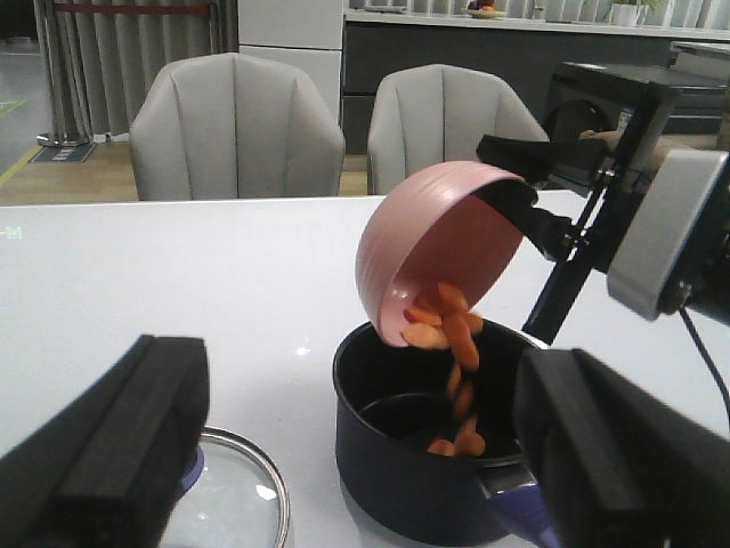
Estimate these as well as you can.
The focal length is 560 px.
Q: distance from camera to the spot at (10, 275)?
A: Roughly 659 mm from the viewpoint.
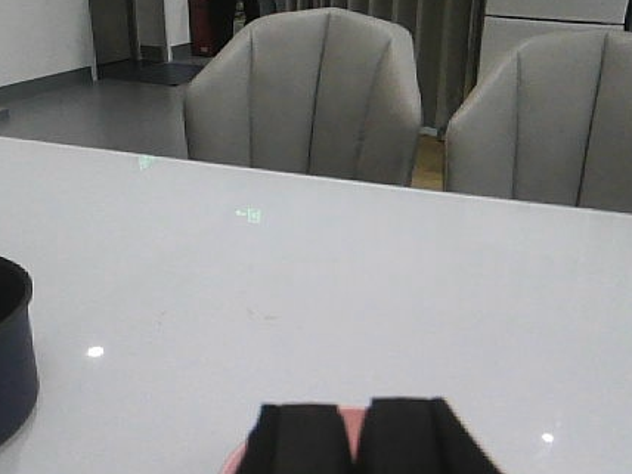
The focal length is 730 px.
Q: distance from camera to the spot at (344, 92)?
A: Roughly 1408 mm from the viewpoint.
